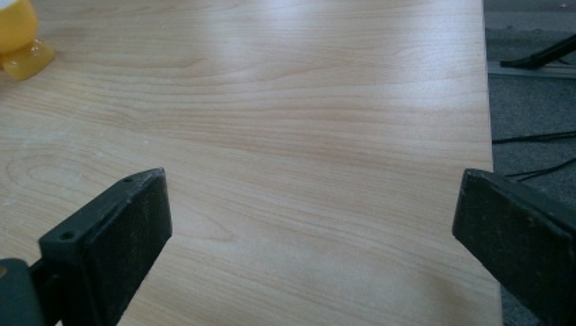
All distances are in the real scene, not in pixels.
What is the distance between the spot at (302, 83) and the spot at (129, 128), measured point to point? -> 4.7 in
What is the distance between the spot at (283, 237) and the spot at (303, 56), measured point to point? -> 5.5 in
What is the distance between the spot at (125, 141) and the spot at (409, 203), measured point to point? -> 6.7 in
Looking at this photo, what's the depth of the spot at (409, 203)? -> 4.9 in
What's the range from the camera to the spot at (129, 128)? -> 7.7 in
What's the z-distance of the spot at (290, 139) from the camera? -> 6.4 in
